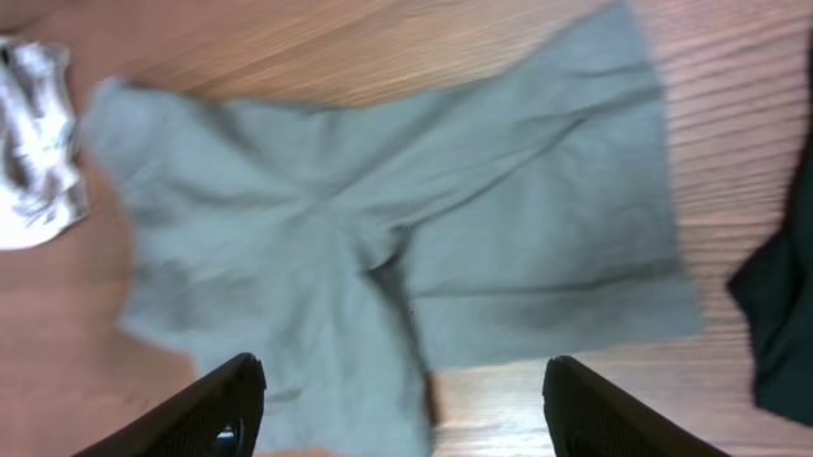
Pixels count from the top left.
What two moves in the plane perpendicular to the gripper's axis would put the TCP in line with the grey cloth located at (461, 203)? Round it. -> Right 2 inches, down 2 inches.
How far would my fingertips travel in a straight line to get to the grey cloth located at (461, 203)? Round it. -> 11 inches.
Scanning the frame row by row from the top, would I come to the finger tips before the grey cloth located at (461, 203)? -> No.
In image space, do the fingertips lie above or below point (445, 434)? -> Above.
